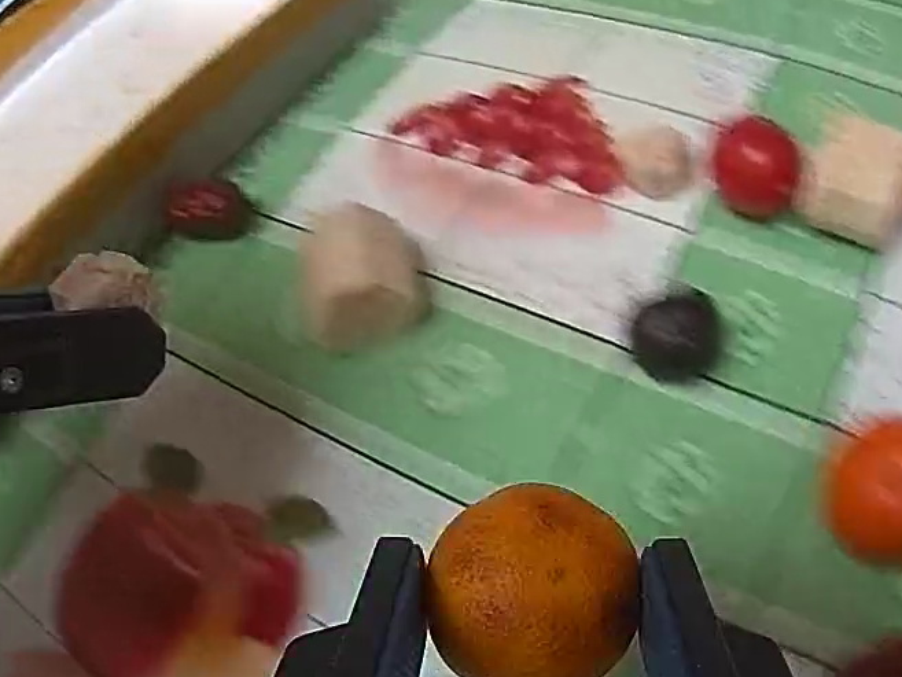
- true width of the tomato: 2.8 cm
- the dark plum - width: 2.6 cm
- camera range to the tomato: 23.4 cm
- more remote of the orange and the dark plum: the dark plum
